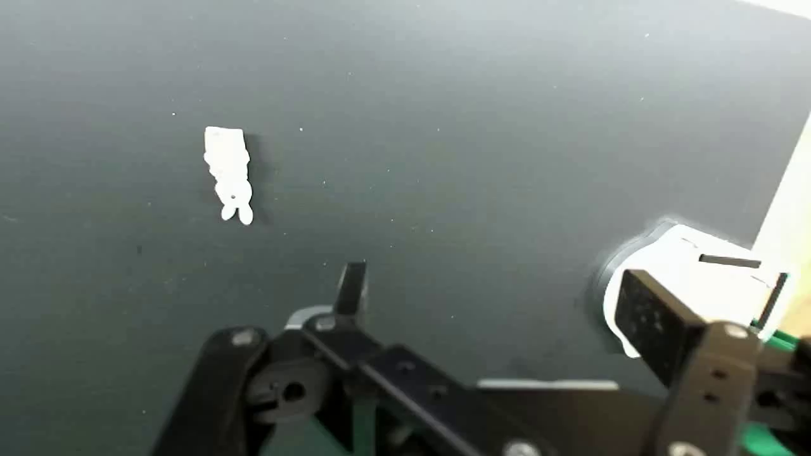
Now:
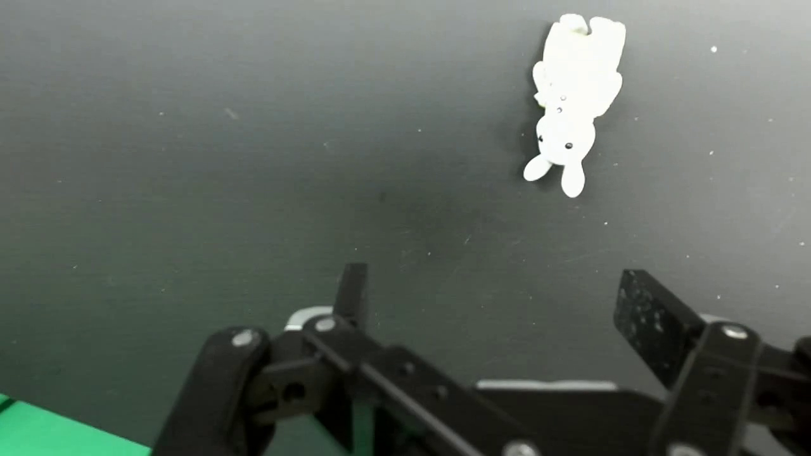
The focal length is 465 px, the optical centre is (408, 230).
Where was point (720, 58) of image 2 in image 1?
[307, 133]
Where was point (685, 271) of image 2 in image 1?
[340, 249]
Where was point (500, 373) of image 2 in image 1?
hidden
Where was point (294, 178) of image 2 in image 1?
[71, 252]
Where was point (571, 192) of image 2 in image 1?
[246, 221]
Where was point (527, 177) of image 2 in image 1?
[224, 218]
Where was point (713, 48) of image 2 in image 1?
[301, 128]
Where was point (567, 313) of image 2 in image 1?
[285, 293]
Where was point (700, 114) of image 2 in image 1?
[309, 163]
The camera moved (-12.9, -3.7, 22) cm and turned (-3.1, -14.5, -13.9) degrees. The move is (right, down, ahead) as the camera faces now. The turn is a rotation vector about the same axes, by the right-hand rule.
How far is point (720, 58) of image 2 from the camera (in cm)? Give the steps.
In image 1: (307, 133)
Lens distortion: small
With the camera's turn undone = (307, 133) rotated by (3.1, 14.5, 13.9) degrees = (454, 101)
Disparity in x = 454 - 720 = -266 px
Pixels from centre = 454 - 408 = 46 px
Depth = (focal length * move right - pixels from centre * move ahead) / disparity = (465 * (-12.9) - 46 * 22) / (-266) = (-5998.5 - 1012) / (-266) = -7010.5 / (-266) = 26.4 cm
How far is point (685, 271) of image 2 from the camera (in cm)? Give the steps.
In image 1: (340, 249)
Lens distortion: small
With the camera's turn undone = (340, 249) rotated by (3.1, 14.5, 13.9) degrees = (458, 221)
Disparity in x = 458 - 685 = -227 px
Pixels from centre = 458 - 408 = 50 px
Depth = (focal length * move right - pixels from centre * move ahead) / disparity = (465 * (-12.9) - 50 * 22) / (-227) = (-5998.5 - 1100) / (-227) = -7098.5 / (-227) = 31.3 cm
